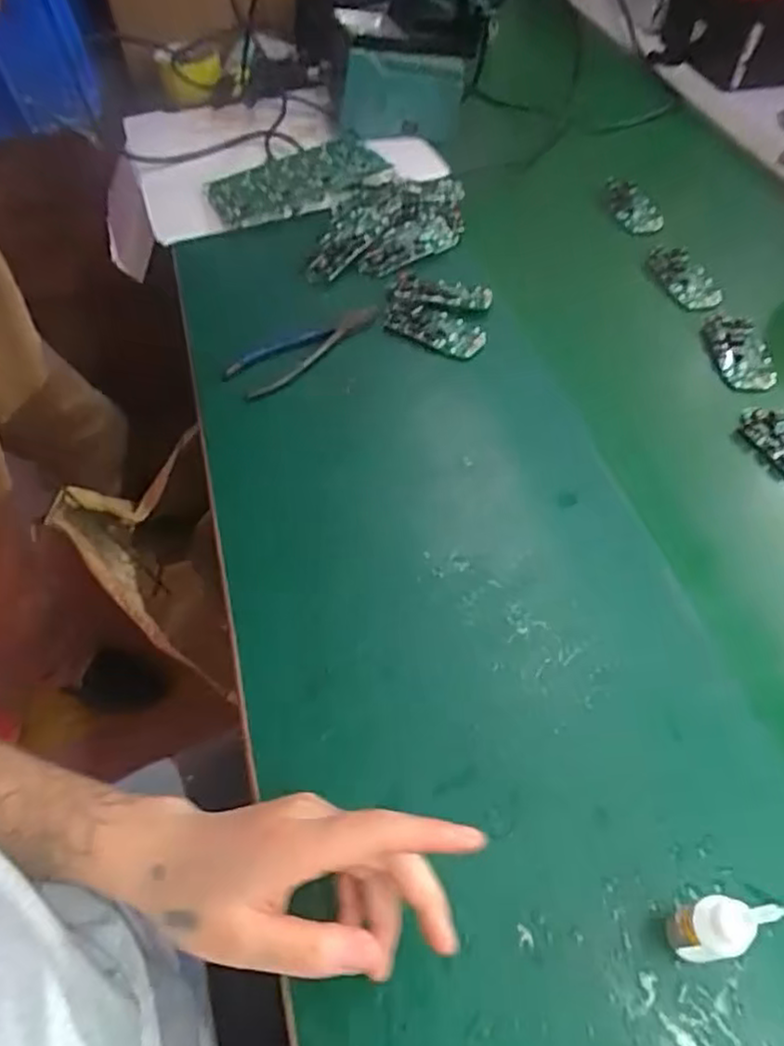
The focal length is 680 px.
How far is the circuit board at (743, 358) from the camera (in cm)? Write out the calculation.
Opposite edges: (720, 313), (755, 393)
True span across the line of sight ≈ 7.9 cm
Span in pixels = √((755 − 720)² + (393 − 313)²) = 87 px
Distance from the camera = focal length × true span ÷ span in pixels = 680 × 7.9 ÷ 87 = 61.7 cm
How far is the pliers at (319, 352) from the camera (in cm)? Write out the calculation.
Opposite edges: (246, 400), (373, 308)
True span across the line of sight ≈ 14.1 cm
Span in pixels = √((373 − 246)² + (400 − 308)²) = 157 px
Distance from the camera = focal length × true span ÷ span in pixels = 680 × 14.1 ÷ 157 = 61.1 cm
